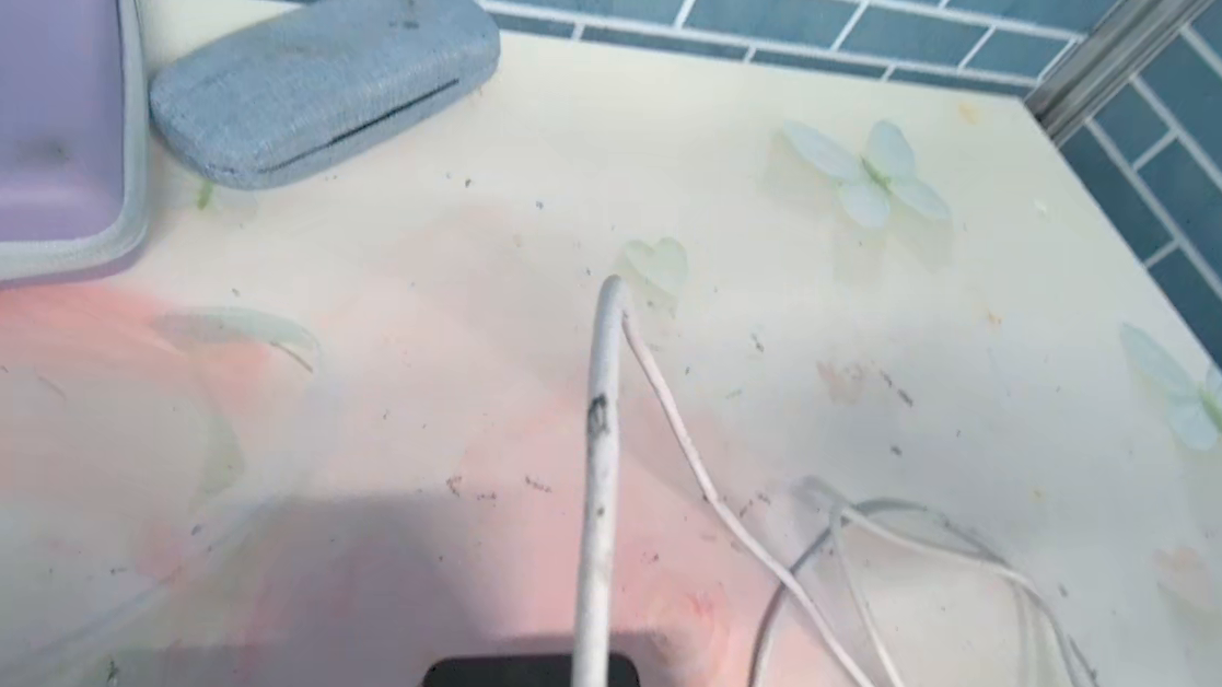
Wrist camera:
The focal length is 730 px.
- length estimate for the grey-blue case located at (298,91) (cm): 15.4
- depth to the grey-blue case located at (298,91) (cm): 28.6
